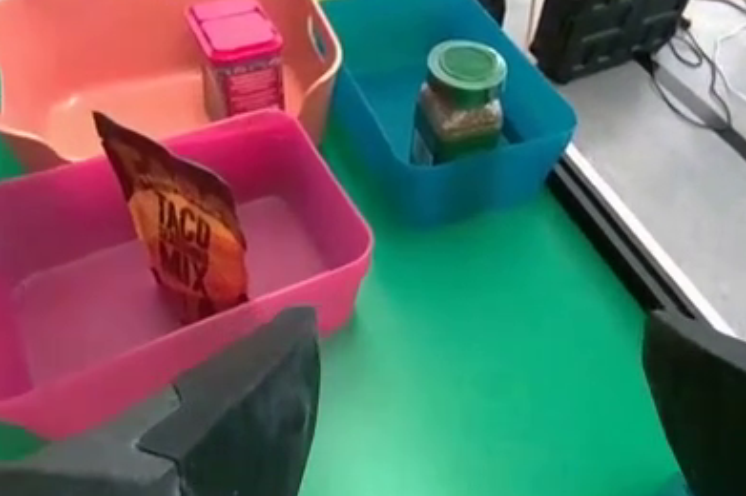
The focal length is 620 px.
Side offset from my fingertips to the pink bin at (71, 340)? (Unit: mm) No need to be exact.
203 mm left
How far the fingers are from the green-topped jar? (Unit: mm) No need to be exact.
259 mm
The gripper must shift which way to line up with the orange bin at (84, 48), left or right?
left
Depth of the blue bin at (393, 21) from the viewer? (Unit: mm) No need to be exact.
497 mm
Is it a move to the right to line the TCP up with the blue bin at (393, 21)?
no
